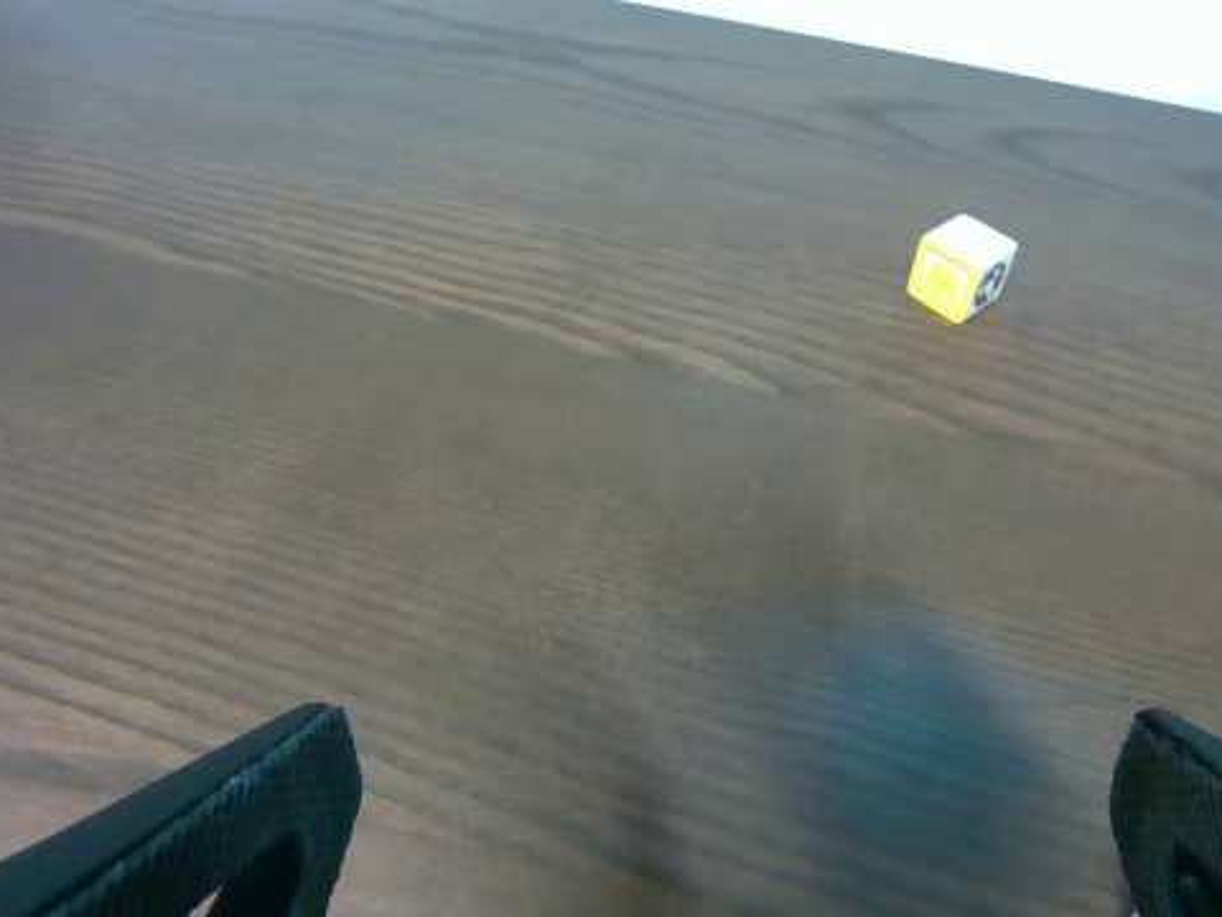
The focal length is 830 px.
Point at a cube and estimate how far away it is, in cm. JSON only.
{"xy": [968, 253], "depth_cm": 34.1}
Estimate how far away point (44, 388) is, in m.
0.284
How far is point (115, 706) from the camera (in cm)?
21.5
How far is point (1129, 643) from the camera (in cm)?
25.8
